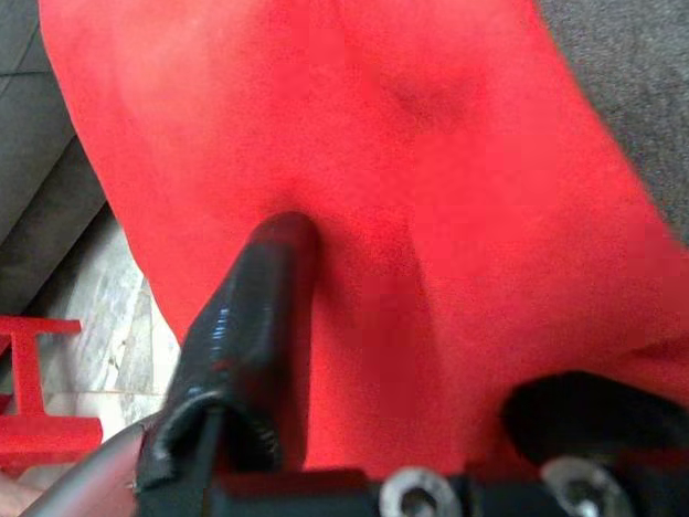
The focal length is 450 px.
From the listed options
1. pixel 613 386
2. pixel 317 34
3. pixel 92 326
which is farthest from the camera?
pixel 92 326

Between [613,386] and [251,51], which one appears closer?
[613,386]

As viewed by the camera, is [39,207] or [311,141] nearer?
[311,141]

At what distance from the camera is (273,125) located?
0.304 ft

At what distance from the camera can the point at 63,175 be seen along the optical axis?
2.751 feet

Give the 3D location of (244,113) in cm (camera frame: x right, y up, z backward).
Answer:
(-2.1, 3.1, -9.5)

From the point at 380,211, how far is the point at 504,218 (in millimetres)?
32

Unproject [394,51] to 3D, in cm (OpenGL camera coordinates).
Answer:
(0.8, 3.4, -7.3)

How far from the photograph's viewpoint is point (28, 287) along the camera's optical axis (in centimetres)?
95.4

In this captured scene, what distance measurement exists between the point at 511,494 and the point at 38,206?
1.016 metres

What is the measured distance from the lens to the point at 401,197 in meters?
0.085

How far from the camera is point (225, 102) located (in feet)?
0.319

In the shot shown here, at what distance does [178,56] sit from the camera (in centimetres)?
10.8

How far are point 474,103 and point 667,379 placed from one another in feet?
0.148

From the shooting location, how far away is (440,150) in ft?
0.234

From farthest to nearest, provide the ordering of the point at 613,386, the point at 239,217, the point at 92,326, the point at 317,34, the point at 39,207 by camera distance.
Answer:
the point at 92,326
the point at 39,207
the point at 239,217
the point at 317,34
the point at 613,386

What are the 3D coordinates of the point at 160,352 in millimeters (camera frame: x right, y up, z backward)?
(-367, -188, -888)

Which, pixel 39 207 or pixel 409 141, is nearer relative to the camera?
pixel 409 141

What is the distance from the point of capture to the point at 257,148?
0.315 ft

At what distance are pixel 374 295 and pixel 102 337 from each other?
41.10 inches

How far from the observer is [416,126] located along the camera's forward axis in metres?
0.076

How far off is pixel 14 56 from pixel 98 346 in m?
0.580
